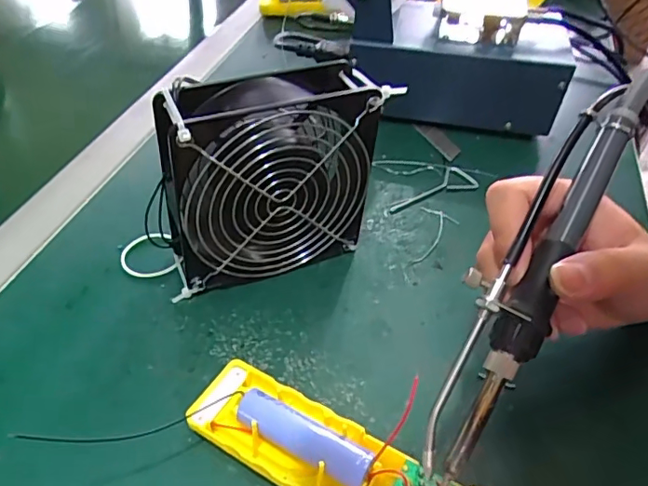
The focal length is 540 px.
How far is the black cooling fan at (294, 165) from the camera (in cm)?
32.5
